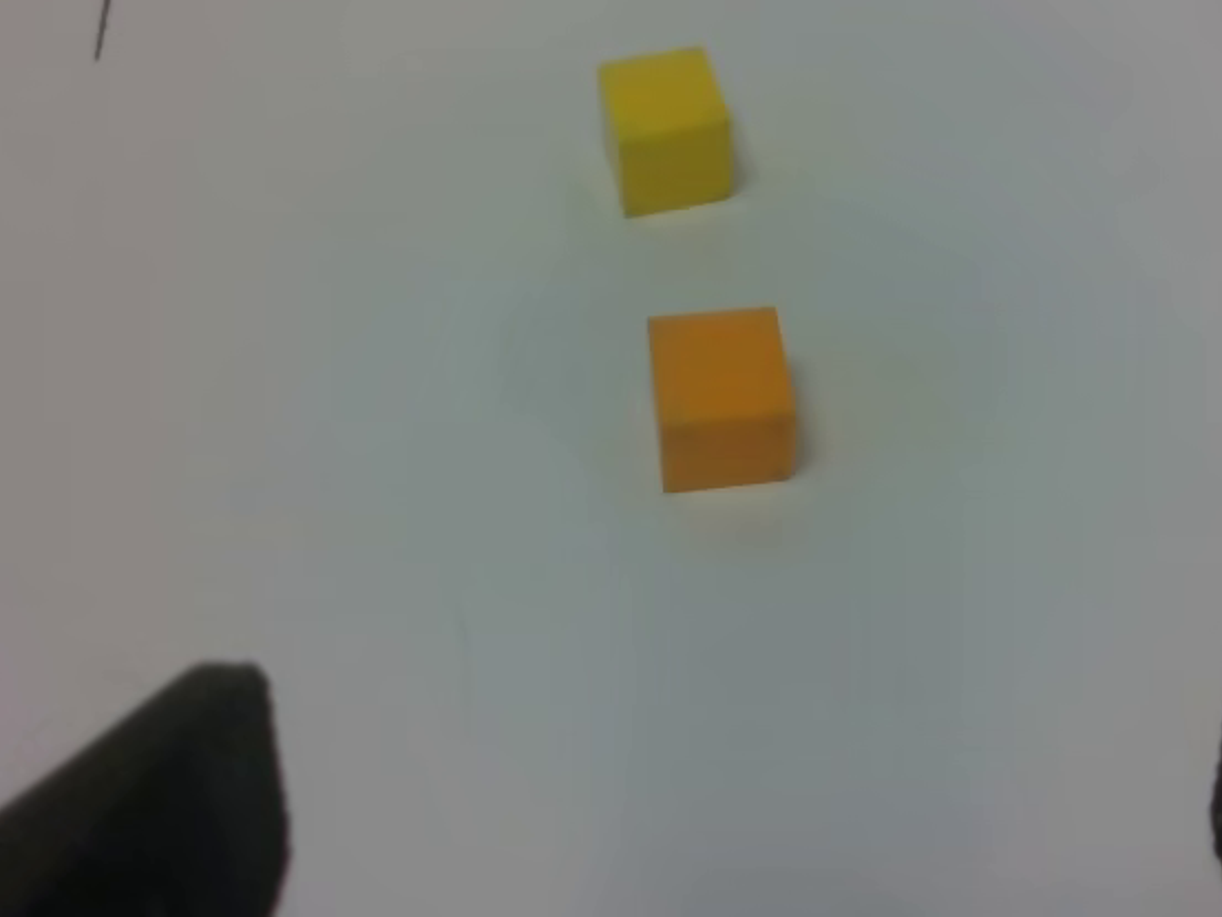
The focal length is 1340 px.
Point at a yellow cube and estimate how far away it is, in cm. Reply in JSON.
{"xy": [668, 116], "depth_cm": 46.4}
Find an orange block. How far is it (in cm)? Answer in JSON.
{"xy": [725, 414], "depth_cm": 38.9}
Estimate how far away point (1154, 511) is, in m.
0.413
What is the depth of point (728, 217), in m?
0.491
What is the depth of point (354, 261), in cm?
47.4
